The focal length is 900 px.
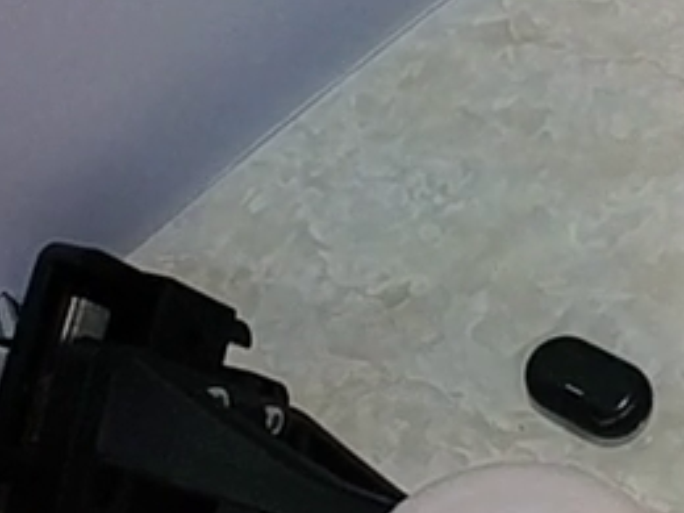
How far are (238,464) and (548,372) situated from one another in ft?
0.988

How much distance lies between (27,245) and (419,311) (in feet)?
1.015

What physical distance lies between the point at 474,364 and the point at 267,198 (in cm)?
20.3

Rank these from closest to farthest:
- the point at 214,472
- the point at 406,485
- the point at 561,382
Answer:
the point at 214,472 < the point at 561,382 < the point at 406,485

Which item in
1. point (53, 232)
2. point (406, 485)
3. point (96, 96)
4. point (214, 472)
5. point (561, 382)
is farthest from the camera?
point (53, 232)

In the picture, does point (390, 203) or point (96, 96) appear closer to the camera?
point (390, 203)

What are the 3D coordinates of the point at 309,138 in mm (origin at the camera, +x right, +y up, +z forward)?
(-23, 81, 618)

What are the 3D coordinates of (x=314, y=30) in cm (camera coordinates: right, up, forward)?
(-2.3, 16.7, 65.4)

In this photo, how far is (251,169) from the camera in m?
0.624

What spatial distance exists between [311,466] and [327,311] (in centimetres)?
37.9

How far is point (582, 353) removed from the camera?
42.5 centimetres

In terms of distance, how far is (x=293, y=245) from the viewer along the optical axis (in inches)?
22.50

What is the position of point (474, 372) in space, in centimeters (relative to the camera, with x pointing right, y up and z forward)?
(6.9, -6.1, 46.9)

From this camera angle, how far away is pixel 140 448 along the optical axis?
0.517ft

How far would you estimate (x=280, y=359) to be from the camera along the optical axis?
1.737 ft

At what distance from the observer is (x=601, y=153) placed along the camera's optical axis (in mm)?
506

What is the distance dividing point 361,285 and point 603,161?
0.524 feet

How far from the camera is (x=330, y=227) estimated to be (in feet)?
1.856

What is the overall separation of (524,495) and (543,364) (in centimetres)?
32.5

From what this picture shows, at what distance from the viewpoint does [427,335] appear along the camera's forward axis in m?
0.494

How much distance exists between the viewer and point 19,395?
0.172 meters

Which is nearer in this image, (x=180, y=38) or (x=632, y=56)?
(x=632, y=56)
